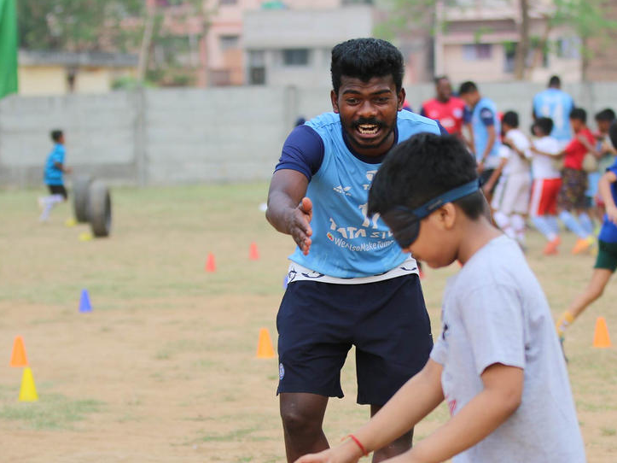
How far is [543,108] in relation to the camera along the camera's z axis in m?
16.2

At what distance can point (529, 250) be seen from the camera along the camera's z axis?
48.5 feet

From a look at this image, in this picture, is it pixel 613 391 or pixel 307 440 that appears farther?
pixel 613 391

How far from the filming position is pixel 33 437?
6.44 meters

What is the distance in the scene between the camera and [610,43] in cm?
4386

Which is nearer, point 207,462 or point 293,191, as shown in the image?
point 293,191

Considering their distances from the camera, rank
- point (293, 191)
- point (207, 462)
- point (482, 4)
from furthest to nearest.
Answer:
1. point (482, 4)
2. point (207, 462)
3. point (293, 191)

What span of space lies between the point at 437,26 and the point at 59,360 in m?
32.2

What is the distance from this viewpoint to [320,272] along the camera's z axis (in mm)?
4558

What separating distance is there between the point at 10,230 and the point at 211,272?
21.8 ft

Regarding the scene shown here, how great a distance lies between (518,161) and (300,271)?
33.7 feet

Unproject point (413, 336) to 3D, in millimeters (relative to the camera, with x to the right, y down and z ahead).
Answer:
(427, 428, 4559)

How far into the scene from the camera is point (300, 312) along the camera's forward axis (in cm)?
454

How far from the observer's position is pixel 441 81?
14779 millimetres

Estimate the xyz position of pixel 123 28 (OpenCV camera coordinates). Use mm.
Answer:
(-10235, -11203, 62159)

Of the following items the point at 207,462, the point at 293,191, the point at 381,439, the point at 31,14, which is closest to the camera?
the point at 381,439

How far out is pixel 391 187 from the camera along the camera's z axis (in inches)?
113

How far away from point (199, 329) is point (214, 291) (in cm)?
207

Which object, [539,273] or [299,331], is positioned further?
[539,273]

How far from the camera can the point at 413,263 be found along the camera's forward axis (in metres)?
4.68

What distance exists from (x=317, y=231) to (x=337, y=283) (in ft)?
0.74

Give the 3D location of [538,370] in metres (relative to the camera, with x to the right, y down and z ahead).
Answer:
(0.59, 0.35, 2.87)

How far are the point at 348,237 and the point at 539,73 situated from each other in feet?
211
